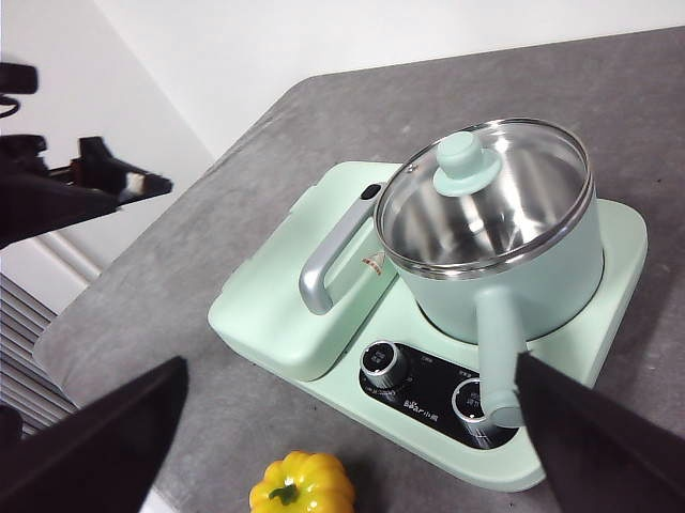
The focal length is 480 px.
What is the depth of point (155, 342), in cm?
65.5
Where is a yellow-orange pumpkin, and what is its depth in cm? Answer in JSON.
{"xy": [302, 483], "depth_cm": 36.1}
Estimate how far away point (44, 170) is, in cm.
35.0
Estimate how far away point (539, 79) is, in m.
0.675
